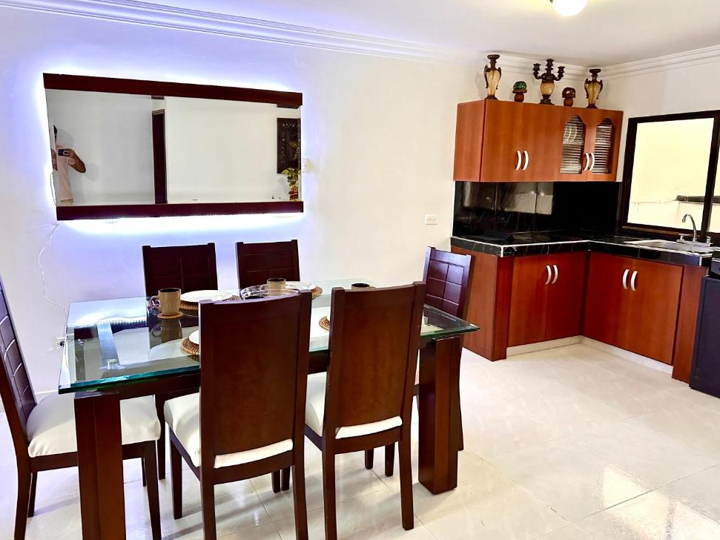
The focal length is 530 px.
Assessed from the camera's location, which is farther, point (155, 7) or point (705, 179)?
point (705, 179)

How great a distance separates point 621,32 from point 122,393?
3627mm

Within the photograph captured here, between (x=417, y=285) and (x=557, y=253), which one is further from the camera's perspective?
(x=557, y=253)

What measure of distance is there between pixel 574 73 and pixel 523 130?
1.06 m

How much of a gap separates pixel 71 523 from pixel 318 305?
4.50ft

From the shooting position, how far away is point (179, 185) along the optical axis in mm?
3380

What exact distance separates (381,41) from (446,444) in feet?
9.27

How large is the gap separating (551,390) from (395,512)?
5.75ft

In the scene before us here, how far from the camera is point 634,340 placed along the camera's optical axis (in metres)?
4.12

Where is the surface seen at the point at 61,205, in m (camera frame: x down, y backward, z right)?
(-0.37, -3.08, -1.72)

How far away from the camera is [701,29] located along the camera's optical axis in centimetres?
343

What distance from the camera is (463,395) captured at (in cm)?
348

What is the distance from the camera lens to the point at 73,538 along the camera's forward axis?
2.08m

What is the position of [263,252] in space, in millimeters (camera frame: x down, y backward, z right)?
(-103, -3166, -571)

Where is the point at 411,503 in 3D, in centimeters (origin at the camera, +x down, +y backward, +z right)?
(95, -217, 21)

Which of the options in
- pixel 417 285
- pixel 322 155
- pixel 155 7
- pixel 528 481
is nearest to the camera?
pixel 417 285

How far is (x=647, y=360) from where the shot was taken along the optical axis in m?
4.05

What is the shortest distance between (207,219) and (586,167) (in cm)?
313

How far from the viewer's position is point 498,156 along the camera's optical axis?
4.09 meters

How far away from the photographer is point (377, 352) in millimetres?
1981

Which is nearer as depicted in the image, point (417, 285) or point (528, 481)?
point (417, 285)

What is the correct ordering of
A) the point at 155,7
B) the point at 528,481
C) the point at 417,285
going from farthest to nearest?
1. the point at 155,7
2. the point at 528,481
3. the point at 417,285

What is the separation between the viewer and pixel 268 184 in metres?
3.64
